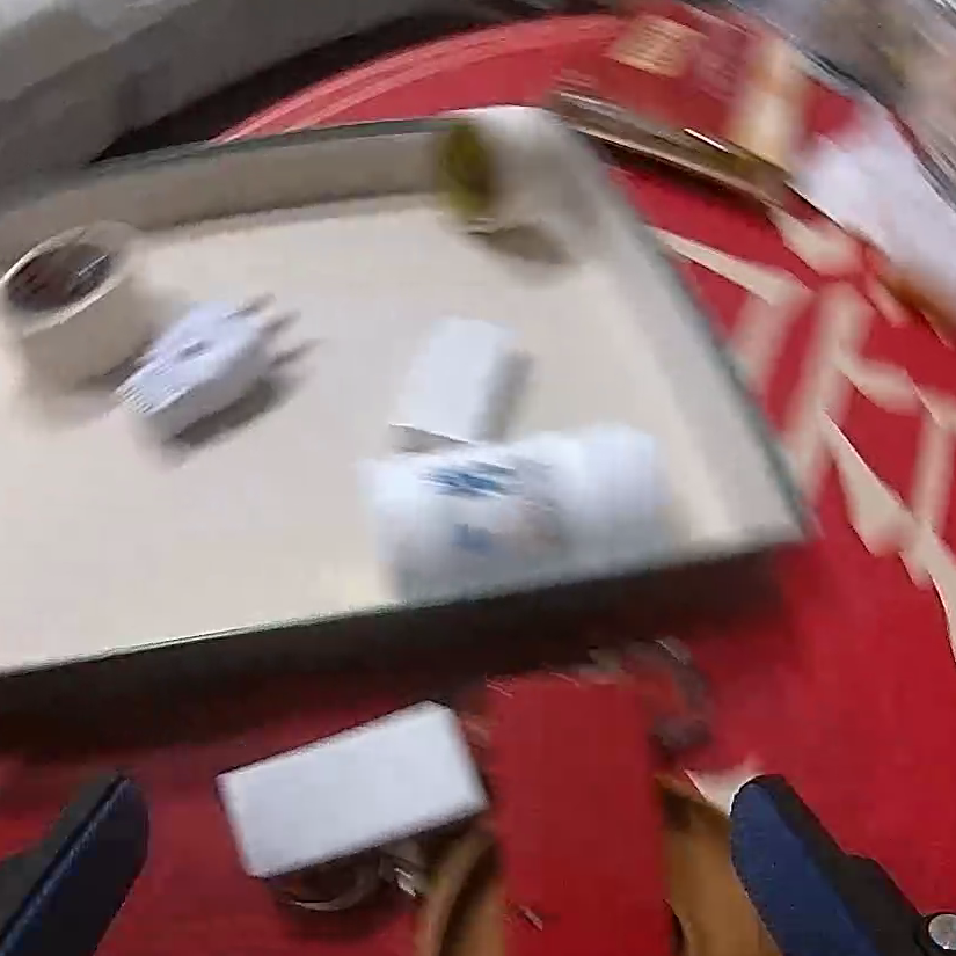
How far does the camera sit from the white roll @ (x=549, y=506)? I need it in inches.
6.0
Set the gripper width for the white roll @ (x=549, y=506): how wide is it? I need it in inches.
1.2
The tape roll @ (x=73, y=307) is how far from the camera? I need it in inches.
7.3
